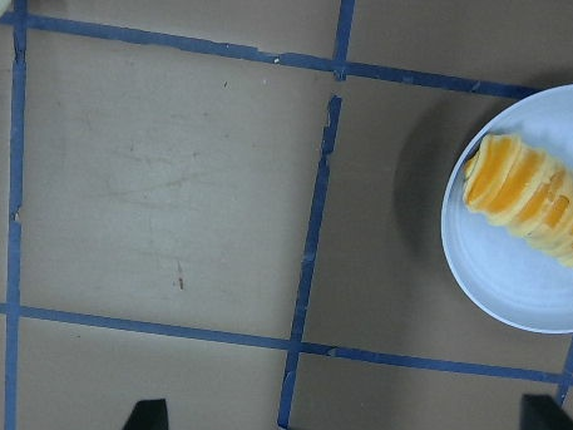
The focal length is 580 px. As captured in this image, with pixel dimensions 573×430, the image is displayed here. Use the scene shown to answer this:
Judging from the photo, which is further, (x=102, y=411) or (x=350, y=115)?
(x=102, y=411)

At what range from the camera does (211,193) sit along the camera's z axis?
18.21 inches

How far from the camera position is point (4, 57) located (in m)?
0.435

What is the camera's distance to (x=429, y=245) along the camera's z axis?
47.5 cm

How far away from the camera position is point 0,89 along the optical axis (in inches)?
17.39

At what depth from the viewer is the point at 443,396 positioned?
1.683 ft

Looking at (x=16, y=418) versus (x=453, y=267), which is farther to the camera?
(x=16, y=418)

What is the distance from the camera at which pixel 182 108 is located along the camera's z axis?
1.458 feet

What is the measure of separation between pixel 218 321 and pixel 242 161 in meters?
0.140

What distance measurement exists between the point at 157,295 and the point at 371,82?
246mm

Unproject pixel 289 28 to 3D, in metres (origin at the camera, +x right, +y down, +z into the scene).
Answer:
(0.002, -0.139, 0.427)

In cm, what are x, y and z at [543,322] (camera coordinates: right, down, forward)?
(21.1, 8.9, 47.6)

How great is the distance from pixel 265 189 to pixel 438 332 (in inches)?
7.60

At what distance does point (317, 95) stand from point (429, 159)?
102 mm

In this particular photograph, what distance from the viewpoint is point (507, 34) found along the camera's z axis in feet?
1.405

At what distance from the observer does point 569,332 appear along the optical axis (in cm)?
47.5

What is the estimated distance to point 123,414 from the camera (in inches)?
20.43

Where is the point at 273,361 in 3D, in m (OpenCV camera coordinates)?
(-0.011, 0.126, 0.504)

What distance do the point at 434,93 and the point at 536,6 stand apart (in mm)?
96

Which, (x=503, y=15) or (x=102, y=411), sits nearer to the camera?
(x=503, y=15)

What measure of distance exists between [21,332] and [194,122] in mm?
236
